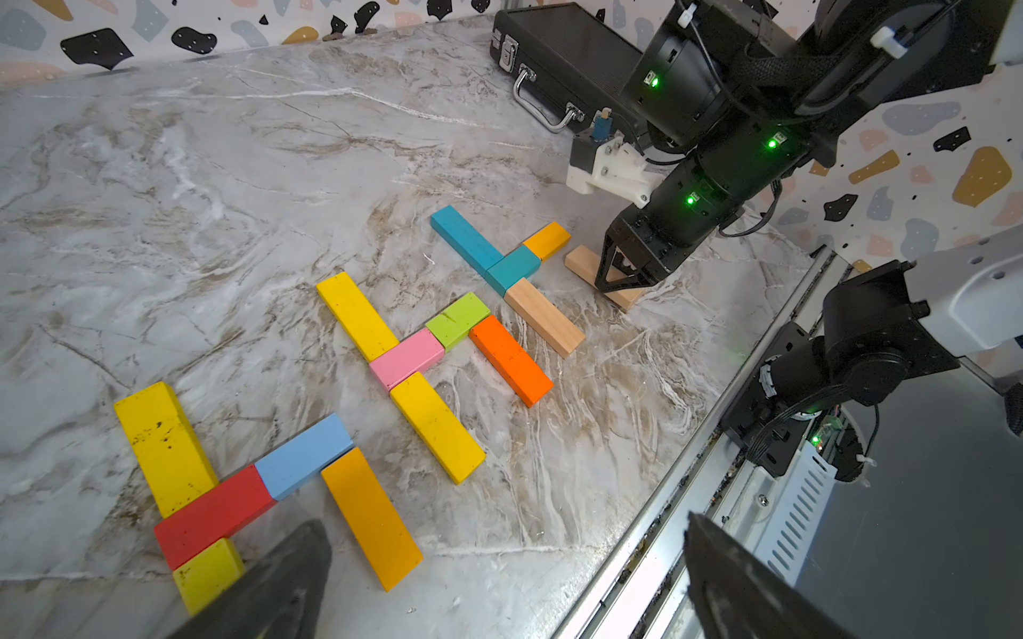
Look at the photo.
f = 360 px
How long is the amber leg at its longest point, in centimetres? 8.9 cm.
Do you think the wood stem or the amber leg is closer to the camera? The amber leg.
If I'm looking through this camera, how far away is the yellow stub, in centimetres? 21.9 cm.
